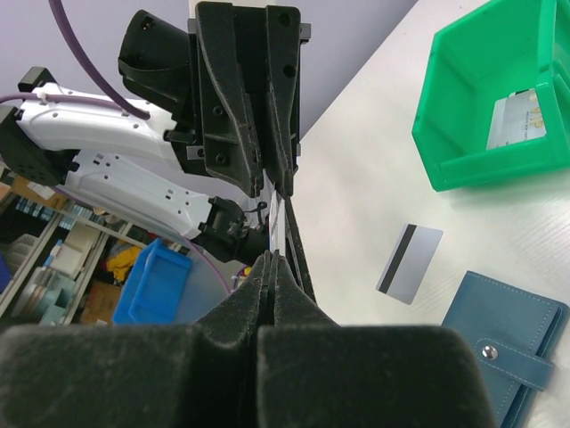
**In terms of depth, which comes first from the camera: pixel x=27, y=226 or pixel x=384, y=241?**
pixel x=384, y=241

**What is the direct line distance between pixel x=10, y=340 and pixel x=384, y=241? Use metres. A rough figure will do. Number only.**
0.42

**Relative to the camera, is pixel x=171, y=139 nearer than pixel x=10, y=340? Write 1 for yes and 0 for no.**
0

